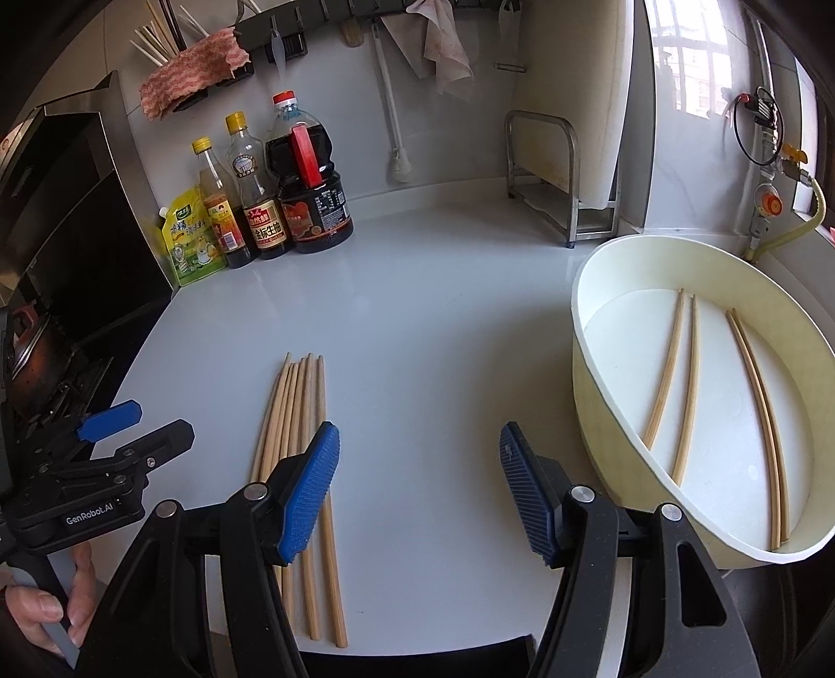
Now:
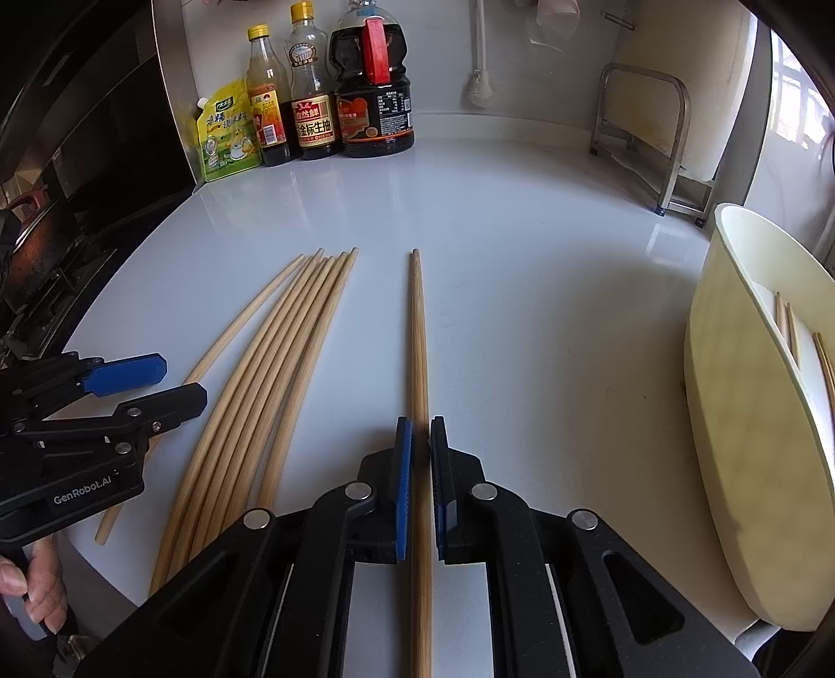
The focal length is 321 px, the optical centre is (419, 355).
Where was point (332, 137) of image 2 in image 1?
[283, 237]
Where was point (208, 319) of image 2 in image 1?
[225, 419]
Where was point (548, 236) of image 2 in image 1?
[466, 305]
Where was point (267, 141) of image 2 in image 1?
[229, 247]
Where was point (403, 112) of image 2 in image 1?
[339, 206]
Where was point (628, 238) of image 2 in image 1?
[536, 284]
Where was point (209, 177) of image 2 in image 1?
[182, 282]
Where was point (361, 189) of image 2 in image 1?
[317, 288]
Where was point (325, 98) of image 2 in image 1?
[271, 203]
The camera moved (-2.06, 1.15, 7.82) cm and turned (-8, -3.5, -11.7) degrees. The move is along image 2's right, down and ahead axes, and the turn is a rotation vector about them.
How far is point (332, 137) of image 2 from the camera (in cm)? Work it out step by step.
Same point in image 1: (283, 237)
Lens distortion: too large to triangulate
Estimated depth ≈ 36.1 cm
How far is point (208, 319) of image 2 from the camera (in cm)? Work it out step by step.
Same point in image 1: (225, 419)
Lens distortion: too large to triangulate
Estimated depth ≈ 18.5 cm
